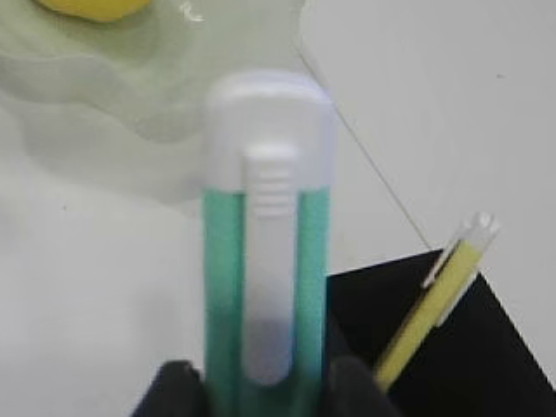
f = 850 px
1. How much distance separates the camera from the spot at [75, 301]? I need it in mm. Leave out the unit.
347
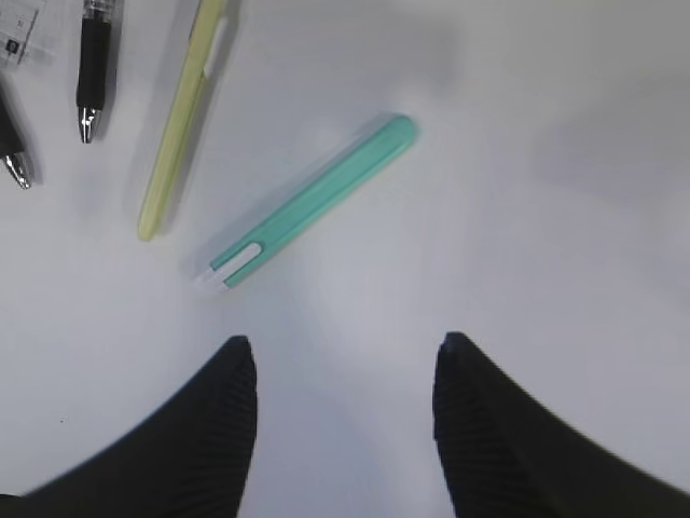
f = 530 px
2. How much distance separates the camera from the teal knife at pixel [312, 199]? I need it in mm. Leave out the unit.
250
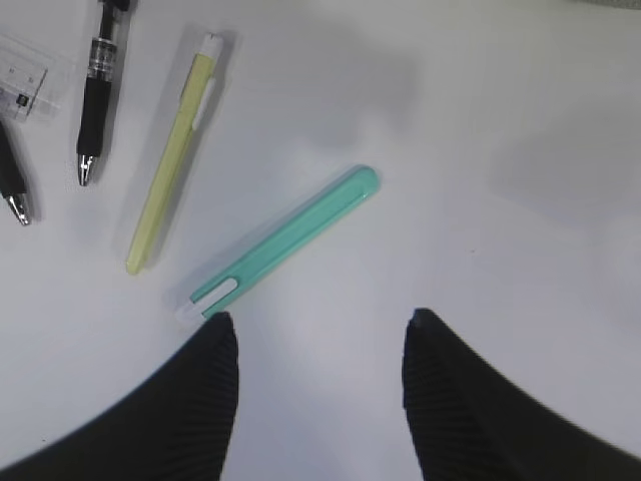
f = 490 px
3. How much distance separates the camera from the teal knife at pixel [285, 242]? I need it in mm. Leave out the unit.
258
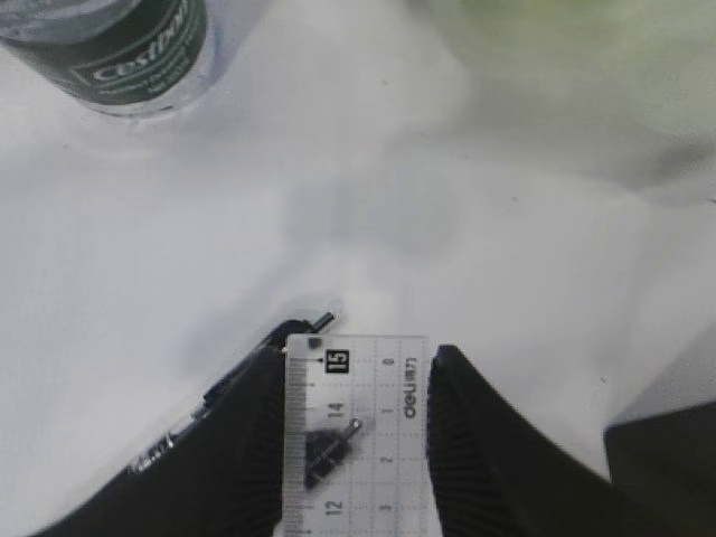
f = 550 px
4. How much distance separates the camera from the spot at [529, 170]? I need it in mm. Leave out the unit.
229
